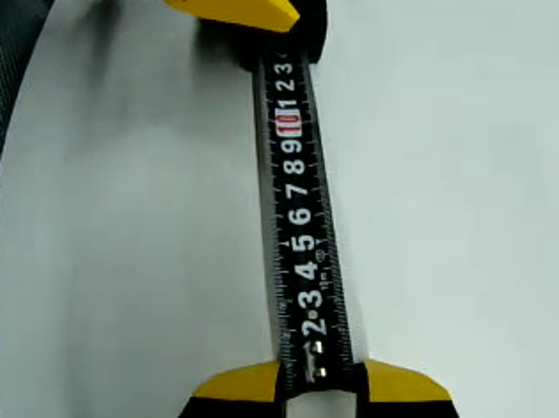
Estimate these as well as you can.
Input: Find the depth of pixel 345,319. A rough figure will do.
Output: 0.11 m.
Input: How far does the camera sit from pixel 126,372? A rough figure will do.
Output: 0.13 m.
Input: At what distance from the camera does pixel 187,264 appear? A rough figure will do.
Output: 0.14 m.
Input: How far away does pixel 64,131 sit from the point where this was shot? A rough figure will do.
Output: 0.17 m.
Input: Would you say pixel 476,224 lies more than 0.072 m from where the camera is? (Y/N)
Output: Y.
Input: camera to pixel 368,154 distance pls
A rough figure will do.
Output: 0.15 m.
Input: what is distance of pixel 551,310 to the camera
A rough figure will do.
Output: 0.12 m.
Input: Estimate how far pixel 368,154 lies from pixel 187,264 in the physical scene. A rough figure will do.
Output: 0.08 m.
